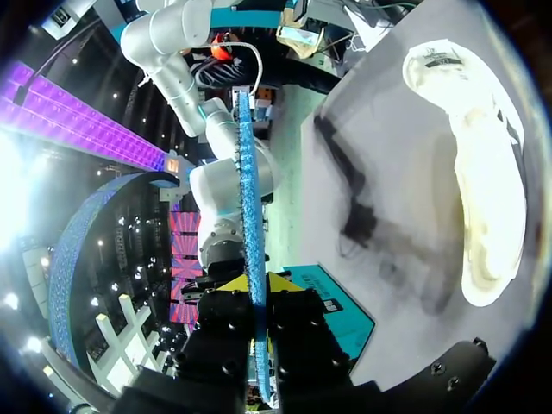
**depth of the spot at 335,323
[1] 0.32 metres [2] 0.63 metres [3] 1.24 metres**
1

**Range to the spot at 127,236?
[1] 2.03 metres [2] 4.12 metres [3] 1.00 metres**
2

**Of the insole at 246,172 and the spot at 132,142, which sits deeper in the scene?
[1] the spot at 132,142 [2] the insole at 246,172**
1

